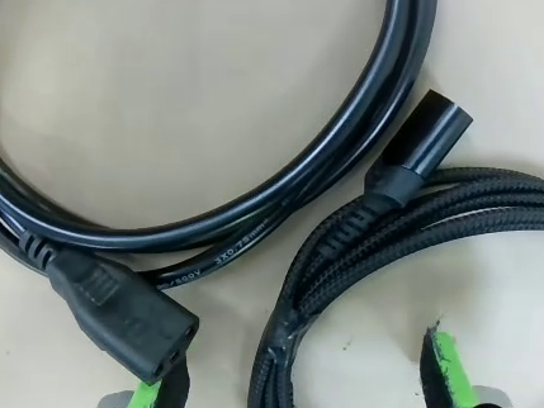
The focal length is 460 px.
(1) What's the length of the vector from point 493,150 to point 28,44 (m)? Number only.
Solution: 0.147
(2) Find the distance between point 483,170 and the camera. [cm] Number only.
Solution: 12.6
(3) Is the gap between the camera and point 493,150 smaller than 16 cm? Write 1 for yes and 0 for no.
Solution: 1
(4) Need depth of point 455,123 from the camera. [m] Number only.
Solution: 0.109
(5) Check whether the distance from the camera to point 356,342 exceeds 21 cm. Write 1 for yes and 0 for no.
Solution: 0
